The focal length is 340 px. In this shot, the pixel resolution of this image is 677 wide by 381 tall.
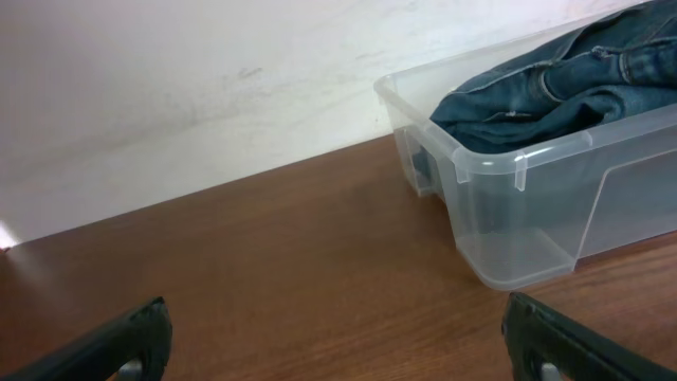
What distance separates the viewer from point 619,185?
242 millimetres

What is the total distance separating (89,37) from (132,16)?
0.237 feet

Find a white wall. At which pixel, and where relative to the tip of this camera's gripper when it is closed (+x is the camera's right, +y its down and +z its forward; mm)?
(212,64), offset (-198, -233, 440)

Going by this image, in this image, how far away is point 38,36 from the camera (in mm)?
486

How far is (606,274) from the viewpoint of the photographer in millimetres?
278

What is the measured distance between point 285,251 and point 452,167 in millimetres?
232

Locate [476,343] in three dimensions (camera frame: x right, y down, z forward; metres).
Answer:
(0.103, 0.114, 0.255)

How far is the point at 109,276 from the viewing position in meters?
0.458

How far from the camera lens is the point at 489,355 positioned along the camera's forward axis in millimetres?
246

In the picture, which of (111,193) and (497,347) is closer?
(497,347)

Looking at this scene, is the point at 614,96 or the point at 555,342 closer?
the point at 555,342

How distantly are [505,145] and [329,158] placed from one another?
345 mm

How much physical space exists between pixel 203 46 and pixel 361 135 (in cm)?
29.5

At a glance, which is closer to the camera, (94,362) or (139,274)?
(94,362)

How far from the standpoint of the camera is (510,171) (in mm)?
210

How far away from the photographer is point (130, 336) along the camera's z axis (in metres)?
0.077

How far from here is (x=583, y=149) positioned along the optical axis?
0.207m

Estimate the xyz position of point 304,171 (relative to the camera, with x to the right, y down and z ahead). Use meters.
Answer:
(-0.059, -0.032, 0.584)

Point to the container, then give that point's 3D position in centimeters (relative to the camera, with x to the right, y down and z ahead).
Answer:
[508,229], at (12.3, 2.8, 24.8)
